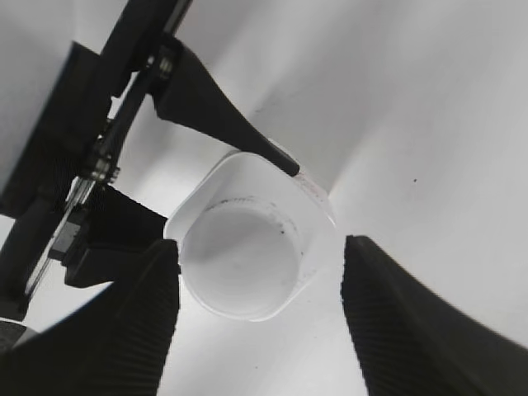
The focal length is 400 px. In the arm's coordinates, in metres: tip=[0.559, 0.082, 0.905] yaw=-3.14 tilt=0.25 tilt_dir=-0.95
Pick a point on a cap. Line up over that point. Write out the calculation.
Cap: pixel (238, 259)
Going straight down, the gripper lands at: (265, 256)
Error right in the image: about -0.009 m
Error up in the image: about -0.001 m
Image right, in the arm's axes = (cos(yaw), sin(yaw)) = (cos(-3.14), sin(-3.14)) = (-1.000, -0.002)
Image up, in the arm's axes = (-sin(yaw), cos(yaw)) = (0.002, -1.000)
Move = error right * image right + error up * image up = -0.009 * (-1.000, -0.002) + (-0.001) * (0.002, -1.000) = (0.009, 0.001) m
Target = tip + move = (0.559, 0.082) + (0.009, 0.001) = (0.568, 0.083) m
Length of the move = sqrt(0.009^2 + 0.001^2) = 0.009 m
Lined up already (within 0.02 m)? 0.009 < 0.02, so yes
